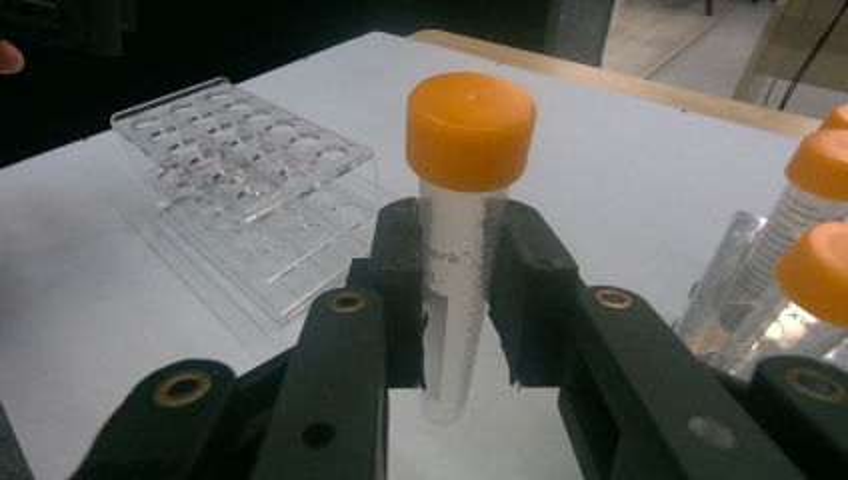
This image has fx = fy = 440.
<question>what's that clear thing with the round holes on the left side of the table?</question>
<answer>an empty plastic tube rack</answer>
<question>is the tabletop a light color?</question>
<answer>yes, it's whitish</answer>
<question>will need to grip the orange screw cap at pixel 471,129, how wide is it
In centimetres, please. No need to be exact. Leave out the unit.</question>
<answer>2</answer>
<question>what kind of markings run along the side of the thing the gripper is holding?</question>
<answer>thin graduation lines</answer>
